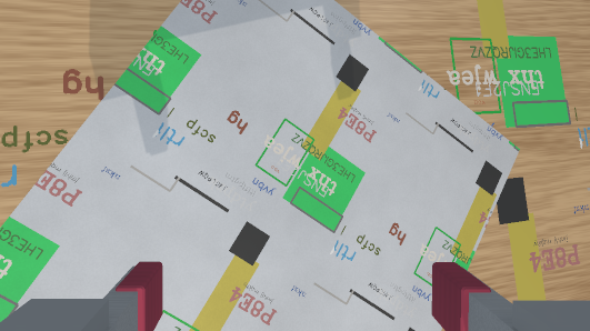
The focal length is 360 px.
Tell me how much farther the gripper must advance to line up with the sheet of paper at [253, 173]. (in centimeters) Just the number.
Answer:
6.3
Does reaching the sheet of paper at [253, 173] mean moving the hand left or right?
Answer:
left
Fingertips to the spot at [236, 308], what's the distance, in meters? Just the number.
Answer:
0.066
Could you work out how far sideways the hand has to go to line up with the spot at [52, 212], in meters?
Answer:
left: 0.100
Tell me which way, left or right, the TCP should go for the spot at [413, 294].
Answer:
right
